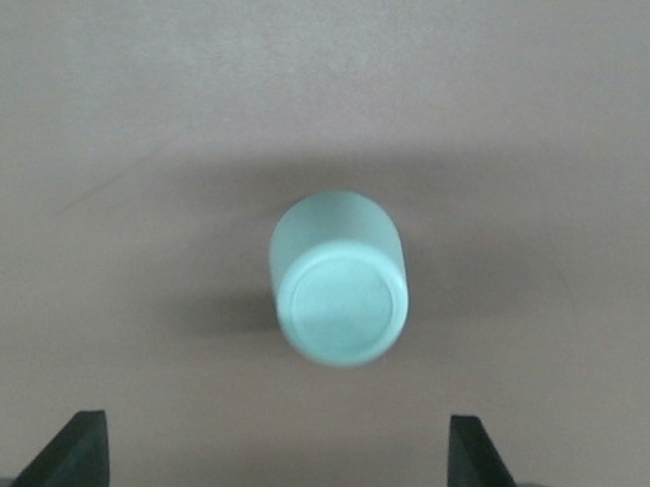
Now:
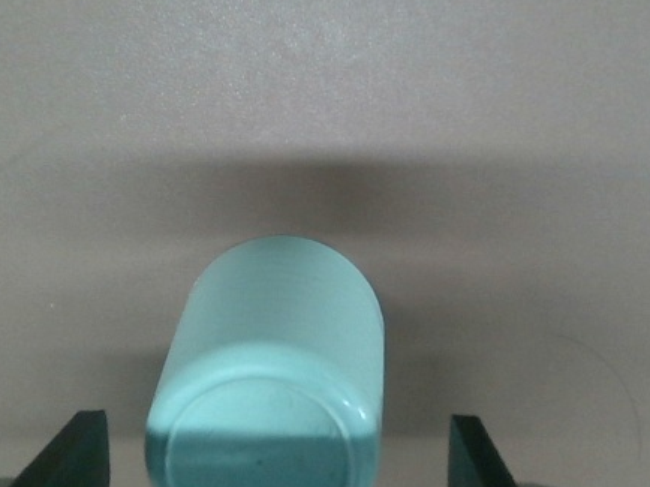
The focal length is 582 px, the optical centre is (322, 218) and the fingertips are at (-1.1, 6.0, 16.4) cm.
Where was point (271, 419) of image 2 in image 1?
[348, 281]
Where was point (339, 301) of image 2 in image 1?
[378, 222]
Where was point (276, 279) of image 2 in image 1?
[336, 210]
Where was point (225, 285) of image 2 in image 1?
[304, 219]
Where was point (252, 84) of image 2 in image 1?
[308, 94]
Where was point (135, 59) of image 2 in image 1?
[232, 81]
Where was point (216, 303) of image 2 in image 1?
[302, 228]
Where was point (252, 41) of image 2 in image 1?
[307, 66]
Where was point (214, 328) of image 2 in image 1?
[305, 238]
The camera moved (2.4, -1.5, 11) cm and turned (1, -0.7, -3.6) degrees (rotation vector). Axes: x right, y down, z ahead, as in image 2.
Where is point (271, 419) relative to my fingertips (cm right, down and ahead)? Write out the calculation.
Match in image 1: (348, 281)
Lens distortion: small
With the camera's turn undone = (348, 281) rotated by (-1, 0.7, 3.6) degrees = (351, 293)
Disparity in y = 293 - 419 = -126 px
Pixels from centre = 293 - 218 = 75 px
Depth = (focal length * move down - pixels from centre * move ahead) / disparity = (582 * (-1.5) - 75 * 11) / (-126) = (-873 - 825) / (-126) = -1698 / (-126) = 13.5 cm
Right of the camera = (x - centre x) * depth / focal length = (271 - 322) * 13.5 / 582 = -1.2 cm
Down from the camera = (y - centre y) * depth / focal length = (419 - 218) * 13.5 / 582 = 4.7 cm
From the fingertips = (right, down, depth) - fingertips = (-1.2, 4.7, 13.5) - (-1.1, 6.0, 16.4) = (-0.1, -1.3, -2.9) cm
Between the fingers? maybe
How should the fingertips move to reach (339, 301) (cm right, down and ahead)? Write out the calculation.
Match in image 1: (378, 222)
Lens distortion: small
With the camera's turn undone = (378, 222) rotated by (-1, 0.7, 3.6) degrees = (385, 236)
Disparity in y = 236 - 301 = -65 px
Pixels from centre = 236 - 218 = 18 px
Depth = (focal length * move down - pixels from centre * move ahead) / disparity = (582 * (-1.5) - 18 * 11) / (-65) = (-873 - 198) / (-65) = -1071 / (-65) = 16.5 cm
Right of the camera = (x - centre x) * depth / focal length = (339 - 322) * 16.5 / 582 = 0.5 cm
Down from the camera = (y - centre y) * depth / focal length = (301 - 218) * 16.5 / 582 = 2.4 cm
From the fingertips = (right, down, depth) - fingertips = (0.5, 2.4, 16.5) - (-1.1, 6.0, 16.4) = (1.6, -3.6, 0.1) cm
Between the fingers? no
